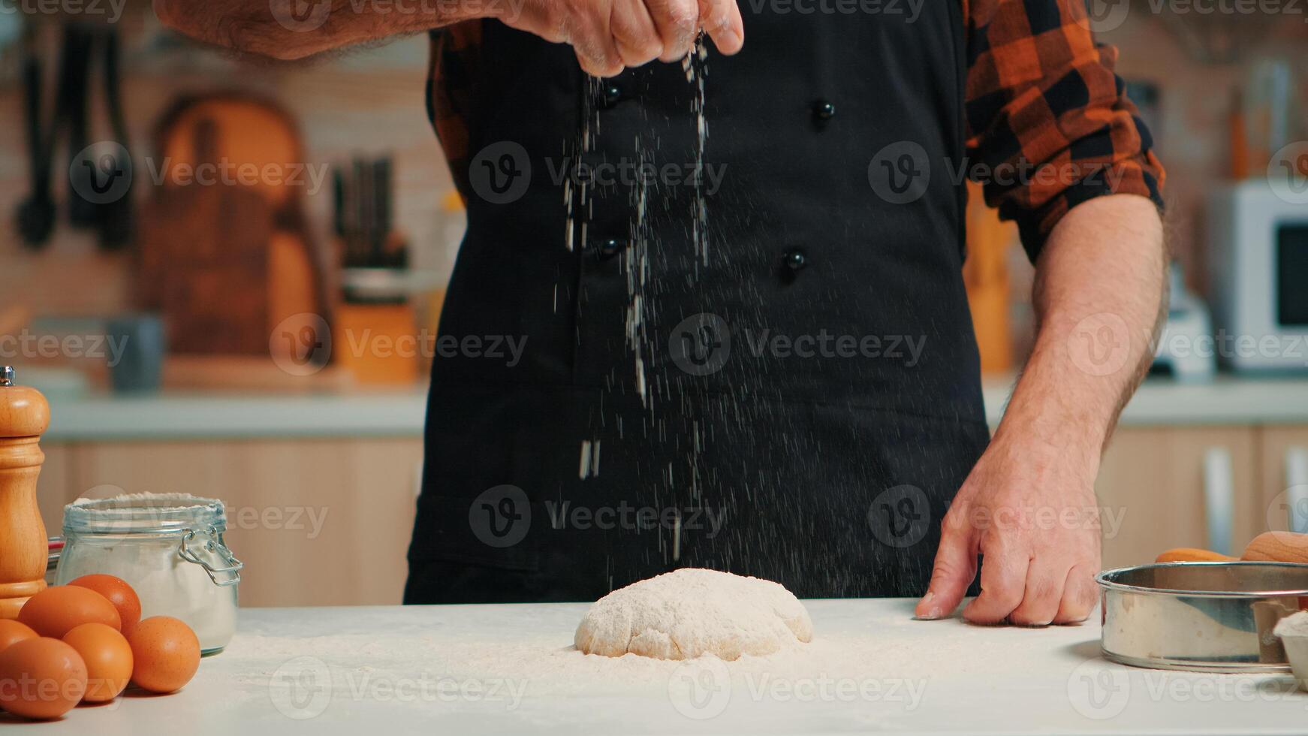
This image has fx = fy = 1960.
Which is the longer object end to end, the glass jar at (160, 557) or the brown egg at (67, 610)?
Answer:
The glass jar is larger.
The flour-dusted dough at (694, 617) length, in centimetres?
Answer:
I make the flour-dusted dough at (694, 617) about 14.2cm.
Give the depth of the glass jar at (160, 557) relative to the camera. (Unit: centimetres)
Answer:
Roughly 120.5cm from the viewpoint.
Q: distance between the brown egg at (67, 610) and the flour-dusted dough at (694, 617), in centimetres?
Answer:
36.7cm
